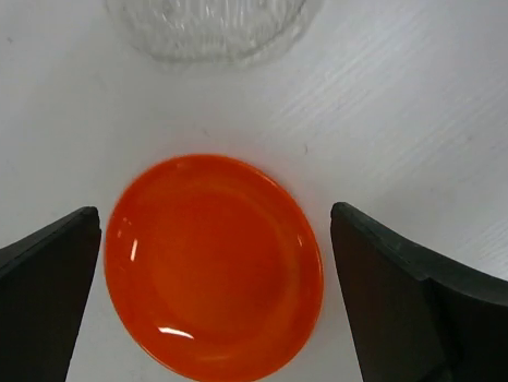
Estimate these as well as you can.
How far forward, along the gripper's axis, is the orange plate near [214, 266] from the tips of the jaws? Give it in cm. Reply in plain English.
The remaining forward travel before the fingers are even with the orange plate near [214, 266] is 4.6 cm.

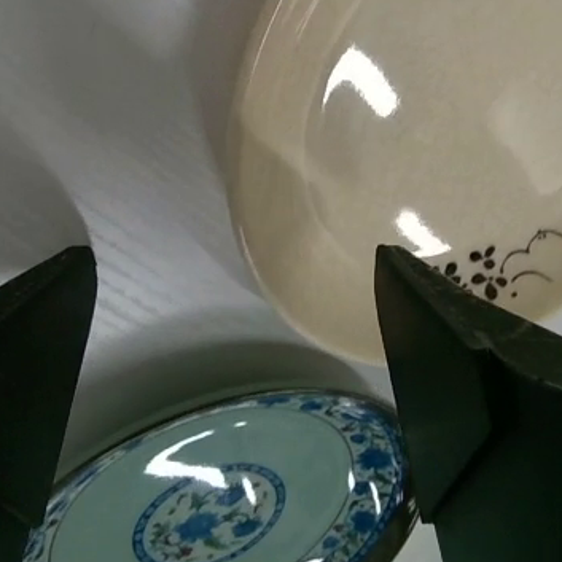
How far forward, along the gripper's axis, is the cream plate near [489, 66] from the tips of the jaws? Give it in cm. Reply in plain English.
The remaining forward travel before the fingers are even with the cream plate near [489, 66] is 4.5 cm.

